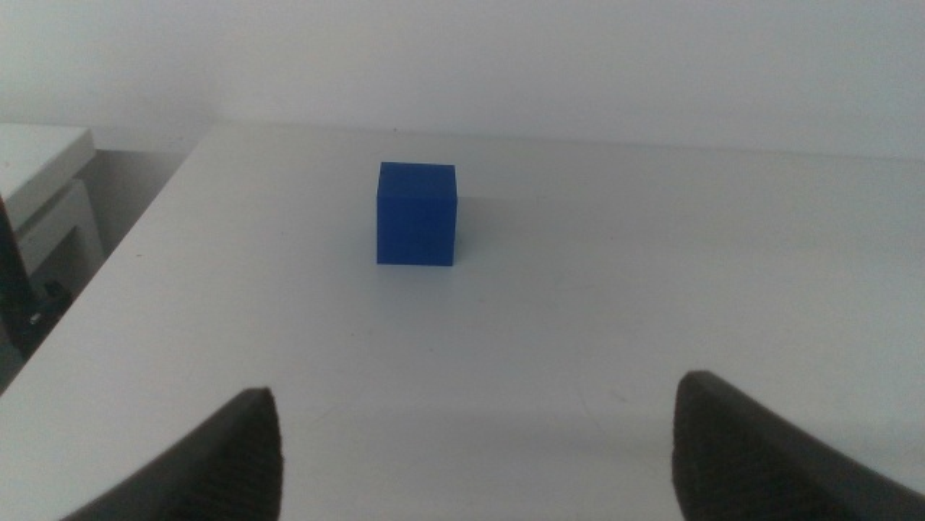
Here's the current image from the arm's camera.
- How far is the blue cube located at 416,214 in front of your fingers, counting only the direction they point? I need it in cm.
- Roughly 29.7cm ahead of the tips.
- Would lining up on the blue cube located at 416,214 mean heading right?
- No
